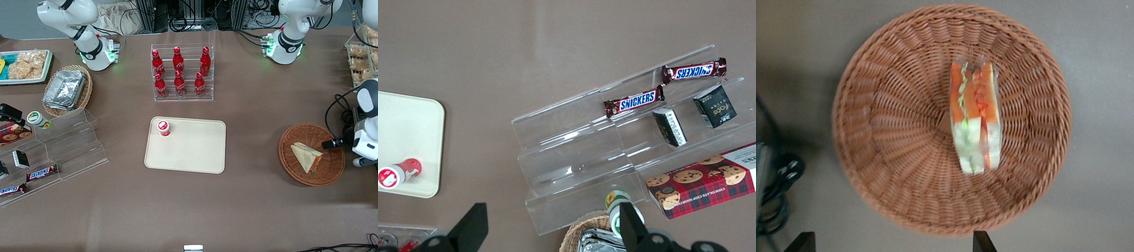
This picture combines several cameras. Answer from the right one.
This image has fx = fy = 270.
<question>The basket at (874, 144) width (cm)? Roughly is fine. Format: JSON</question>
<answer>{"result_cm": 29}</answer>
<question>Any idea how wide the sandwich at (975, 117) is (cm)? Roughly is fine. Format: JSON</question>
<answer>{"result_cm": 5}</answer>
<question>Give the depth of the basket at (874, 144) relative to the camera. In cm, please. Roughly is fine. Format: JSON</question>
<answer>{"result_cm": 39}</answer>
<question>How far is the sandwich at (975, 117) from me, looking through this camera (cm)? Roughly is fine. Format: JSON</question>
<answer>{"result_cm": 25}</answer>
